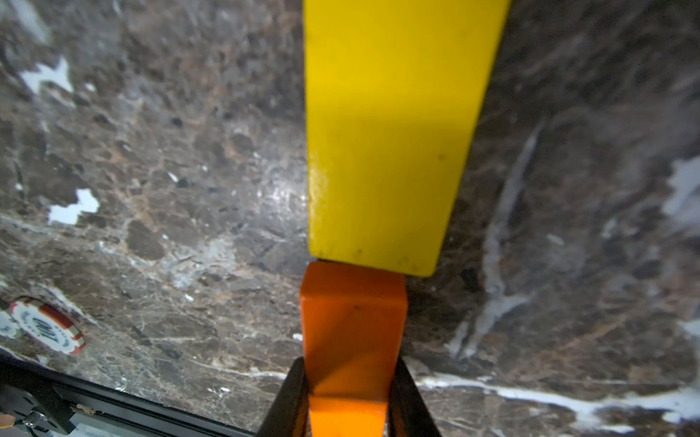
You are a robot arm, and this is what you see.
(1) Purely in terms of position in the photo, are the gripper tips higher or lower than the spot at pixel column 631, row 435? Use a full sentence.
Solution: In the photo, the gripper tips appear higher than the spot at pixel column 631, row 435.
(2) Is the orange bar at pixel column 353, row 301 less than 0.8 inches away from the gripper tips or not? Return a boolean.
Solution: false
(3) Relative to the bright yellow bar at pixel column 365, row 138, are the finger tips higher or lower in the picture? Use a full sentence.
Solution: In the picture, the finger tips appear lower than the bright yellow bar at pixel column 365, row 138.
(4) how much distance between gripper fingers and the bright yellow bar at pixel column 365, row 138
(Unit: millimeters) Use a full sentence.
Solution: The distance separating the bright yellow bar at pixel column 365, row 138 from the fingertips is 82 millimeters.
